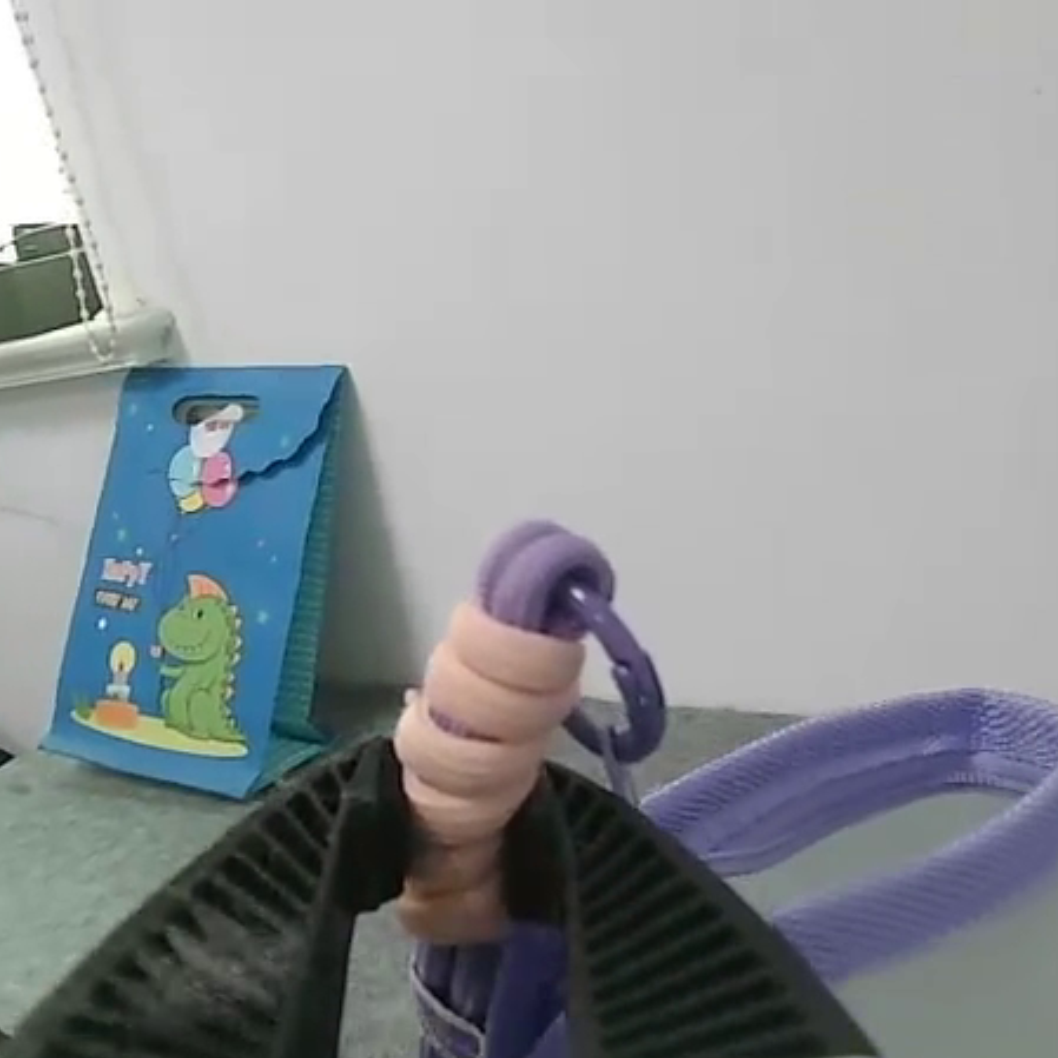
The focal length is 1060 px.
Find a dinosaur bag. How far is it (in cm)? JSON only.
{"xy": [206, 566], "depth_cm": 67.4}
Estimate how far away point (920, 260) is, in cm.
47.9
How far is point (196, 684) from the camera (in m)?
0.660
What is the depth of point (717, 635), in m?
0.604
